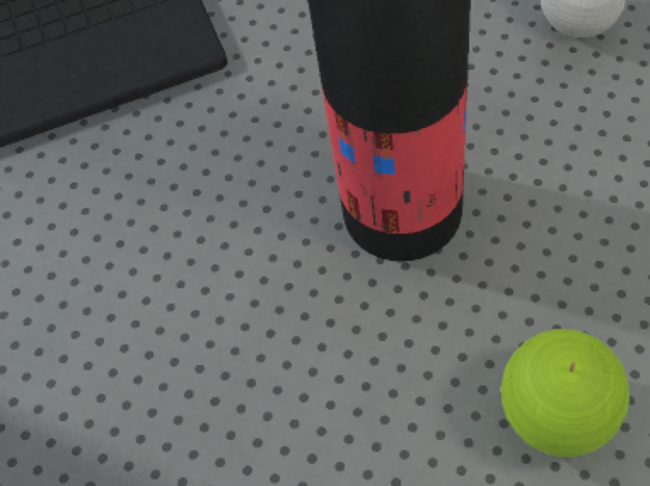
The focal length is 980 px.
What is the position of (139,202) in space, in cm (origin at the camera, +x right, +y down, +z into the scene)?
(-13.9, -3.1, 74.7)

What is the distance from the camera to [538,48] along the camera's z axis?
78.3cm

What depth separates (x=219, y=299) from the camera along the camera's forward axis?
70.0 centimetres

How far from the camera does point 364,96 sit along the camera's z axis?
54.1cm

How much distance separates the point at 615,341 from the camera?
25.72 inches

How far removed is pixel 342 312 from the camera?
68.5 centimetres

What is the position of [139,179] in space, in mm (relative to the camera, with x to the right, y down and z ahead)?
(-141, -48, 757)

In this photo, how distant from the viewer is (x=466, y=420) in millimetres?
638

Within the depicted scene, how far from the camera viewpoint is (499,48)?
2.581ft

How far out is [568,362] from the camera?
22.60 inches

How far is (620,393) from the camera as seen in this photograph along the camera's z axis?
57.5 centimetres

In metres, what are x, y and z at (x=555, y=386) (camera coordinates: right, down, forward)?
(0.134, 0.084, 0.569)
